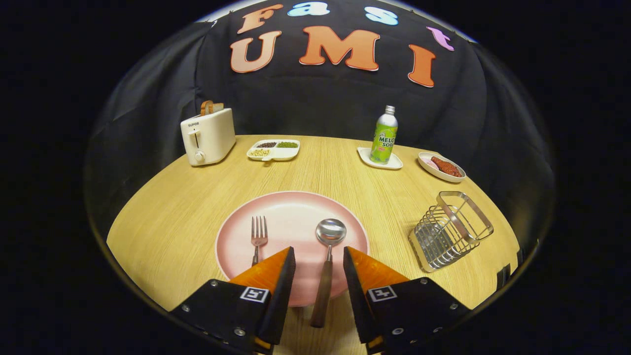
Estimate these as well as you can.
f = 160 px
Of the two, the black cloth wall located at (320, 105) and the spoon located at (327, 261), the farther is the black cloth wall.
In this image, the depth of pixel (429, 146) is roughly 69.8 cm.
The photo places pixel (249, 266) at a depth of 16.2 cm.
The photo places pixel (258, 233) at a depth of 20.7 cm.
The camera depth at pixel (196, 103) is 59.7 cm.
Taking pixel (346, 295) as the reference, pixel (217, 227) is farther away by 7.5 cm.
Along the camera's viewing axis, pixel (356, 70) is 50.7 cm out.
